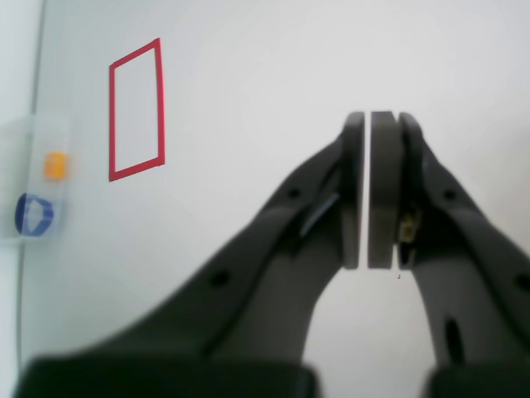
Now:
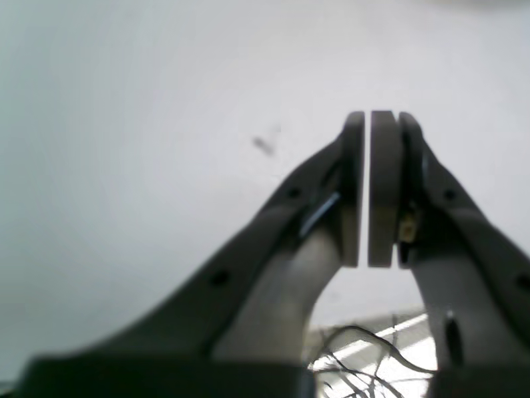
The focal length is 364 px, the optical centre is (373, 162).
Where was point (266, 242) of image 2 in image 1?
on the gripper
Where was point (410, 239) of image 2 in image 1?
on the gripper
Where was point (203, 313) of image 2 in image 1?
on the gripper
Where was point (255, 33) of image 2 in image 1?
hidden
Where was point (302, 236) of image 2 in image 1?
on the gripper
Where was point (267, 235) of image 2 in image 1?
on the gripper
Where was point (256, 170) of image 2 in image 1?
out of view
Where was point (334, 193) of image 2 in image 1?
on the gripper
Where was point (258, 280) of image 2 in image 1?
on the gripper
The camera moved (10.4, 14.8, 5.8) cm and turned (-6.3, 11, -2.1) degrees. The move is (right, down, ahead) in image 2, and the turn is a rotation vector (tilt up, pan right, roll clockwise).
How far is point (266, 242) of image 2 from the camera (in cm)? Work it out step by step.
Match in image 1: it moves with the camera, so can't triangulate
Depth: about 7.0 cm
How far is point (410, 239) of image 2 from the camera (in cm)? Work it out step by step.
Match in image 1: it moves with the camera, so can't triangulate
Depth: about 9.7 cm
